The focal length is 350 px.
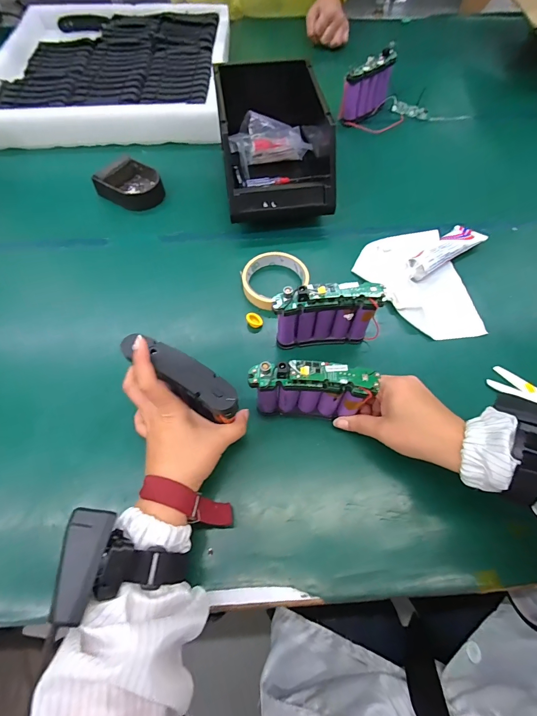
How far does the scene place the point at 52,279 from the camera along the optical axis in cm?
48.6

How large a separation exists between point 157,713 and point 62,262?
51.3 centimetres

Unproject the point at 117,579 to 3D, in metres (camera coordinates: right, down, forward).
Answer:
(-0.107, 0.157, 0.245)

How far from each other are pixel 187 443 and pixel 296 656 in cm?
36.1

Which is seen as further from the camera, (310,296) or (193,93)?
(193,93)

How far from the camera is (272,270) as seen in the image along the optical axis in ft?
1.607

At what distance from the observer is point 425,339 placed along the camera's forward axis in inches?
17.29

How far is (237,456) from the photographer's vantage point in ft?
1.225

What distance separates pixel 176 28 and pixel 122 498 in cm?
96.3

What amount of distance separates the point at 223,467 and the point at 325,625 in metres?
0.270

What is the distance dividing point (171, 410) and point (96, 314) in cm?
23.0

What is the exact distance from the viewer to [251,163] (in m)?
0.583

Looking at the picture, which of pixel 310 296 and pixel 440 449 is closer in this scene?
pixel 440 449

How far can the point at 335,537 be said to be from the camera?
33.4cm

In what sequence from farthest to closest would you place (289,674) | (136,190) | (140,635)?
(136,190) > (289,674) > (140,635)

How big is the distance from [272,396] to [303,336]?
90mm

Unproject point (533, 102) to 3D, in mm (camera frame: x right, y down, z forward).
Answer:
(560, -540, 731)

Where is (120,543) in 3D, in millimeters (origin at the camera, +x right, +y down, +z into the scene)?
(-110, 138, 257)

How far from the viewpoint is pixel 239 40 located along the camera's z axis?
91.9 cm

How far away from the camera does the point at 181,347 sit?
0.444 meters

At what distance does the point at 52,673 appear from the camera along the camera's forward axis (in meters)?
0.212

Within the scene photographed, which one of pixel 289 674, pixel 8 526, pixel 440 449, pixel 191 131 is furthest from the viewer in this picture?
pixel 191 131

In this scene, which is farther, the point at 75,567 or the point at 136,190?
the point at 136,190
